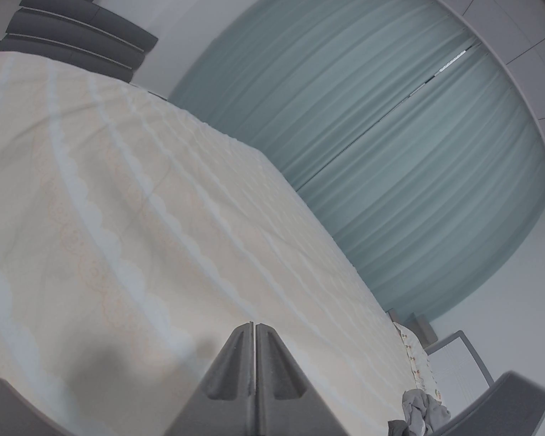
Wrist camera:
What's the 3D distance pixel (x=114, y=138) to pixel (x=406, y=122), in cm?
About 161 centimetres
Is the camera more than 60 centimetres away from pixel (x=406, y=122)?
Yes
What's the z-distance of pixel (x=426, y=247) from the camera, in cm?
About 121 centimetres
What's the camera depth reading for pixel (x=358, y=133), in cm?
About 123 centimetres
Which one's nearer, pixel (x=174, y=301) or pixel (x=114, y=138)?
Pixel (x=174, y=301)
